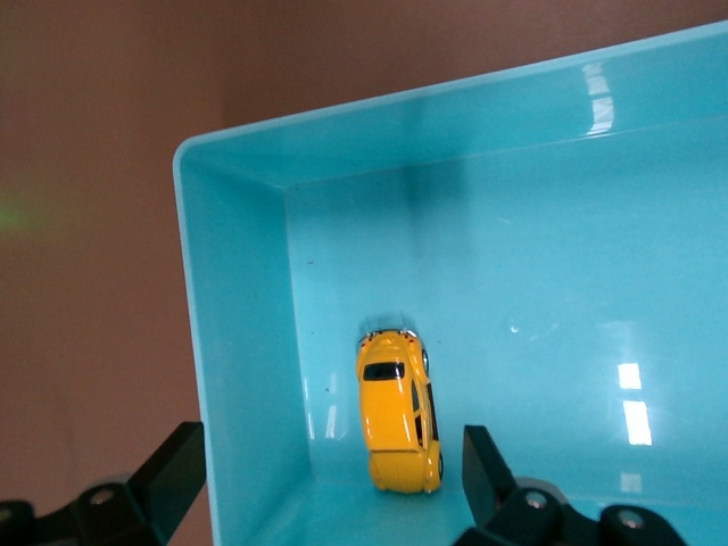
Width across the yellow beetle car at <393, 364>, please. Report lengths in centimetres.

4.8

